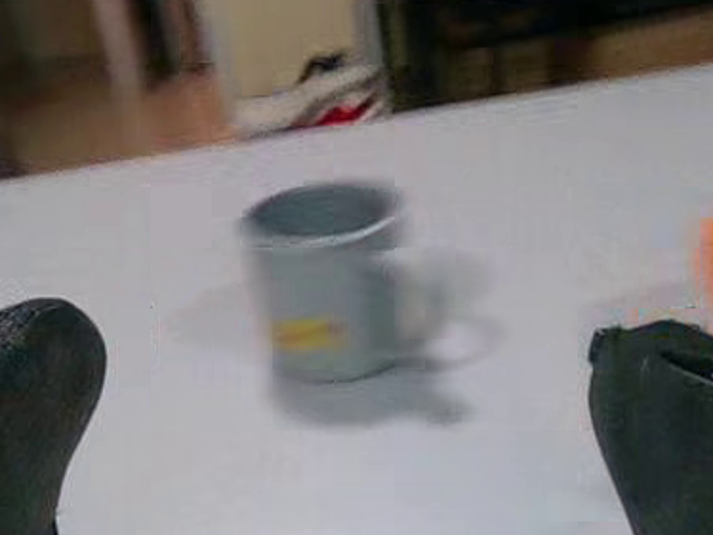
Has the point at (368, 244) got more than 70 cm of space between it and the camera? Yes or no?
no

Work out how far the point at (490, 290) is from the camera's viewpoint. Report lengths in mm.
~446 mm

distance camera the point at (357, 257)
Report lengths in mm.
~353 mm

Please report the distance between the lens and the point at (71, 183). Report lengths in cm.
~74.8 cm

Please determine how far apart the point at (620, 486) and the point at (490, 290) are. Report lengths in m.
~0.351 m

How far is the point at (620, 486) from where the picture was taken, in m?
~0.098 m

